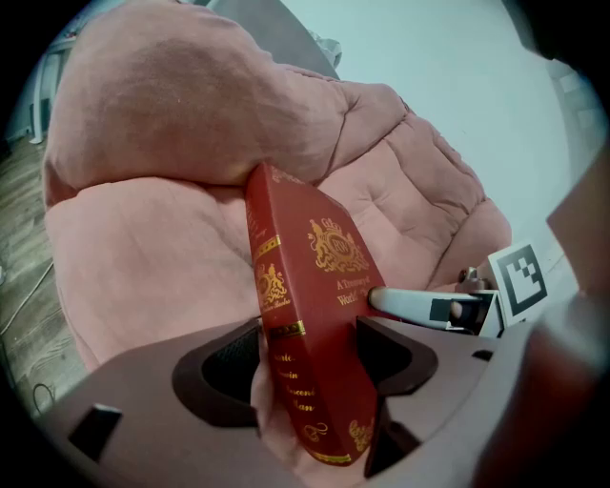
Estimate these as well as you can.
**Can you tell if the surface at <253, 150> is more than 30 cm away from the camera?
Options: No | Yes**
No

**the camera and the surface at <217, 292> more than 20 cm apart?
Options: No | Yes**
No

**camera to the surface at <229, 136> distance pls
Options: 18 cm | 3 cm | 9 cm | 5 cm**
9 cm

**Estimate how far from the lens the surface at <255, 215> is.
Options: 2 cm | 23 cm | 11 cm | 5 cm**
11 cm

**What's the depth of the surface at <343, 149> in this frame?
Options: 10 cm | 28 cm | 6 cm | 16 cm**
28 cm

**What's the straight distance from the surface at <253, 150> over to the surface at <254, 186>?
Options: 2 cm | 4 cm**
4 cm

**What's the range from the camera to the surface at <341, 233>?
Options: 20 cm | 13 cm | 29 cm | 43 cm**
13 cm

